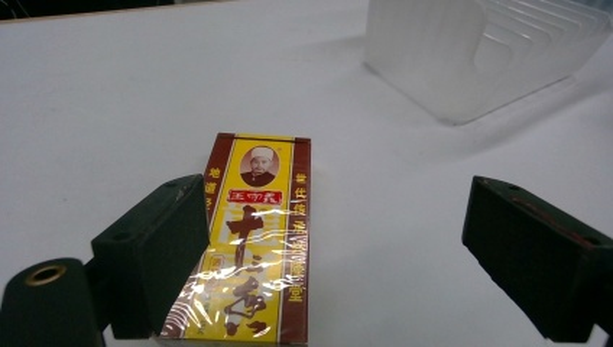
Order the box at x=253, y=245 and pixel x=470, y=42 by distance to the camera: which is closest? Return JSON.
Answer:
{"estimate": "box at x=253, y=245"}
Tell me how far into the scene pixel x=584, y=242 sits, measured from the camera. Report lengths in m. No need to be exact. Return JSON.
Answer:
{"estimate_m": 0.06}
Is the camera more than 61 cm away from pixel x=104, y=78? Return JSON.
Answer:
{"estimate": false}
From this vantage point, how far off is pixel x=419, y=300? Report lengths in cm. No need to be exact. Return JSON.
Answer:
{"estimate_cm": 16}
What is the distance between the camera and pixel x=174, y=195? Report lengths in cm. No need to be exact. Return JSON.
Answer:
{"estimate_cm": 8}
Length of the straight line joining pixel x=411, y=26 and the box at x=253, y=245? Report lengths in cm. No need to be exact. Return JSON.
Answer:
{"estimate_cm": 21}
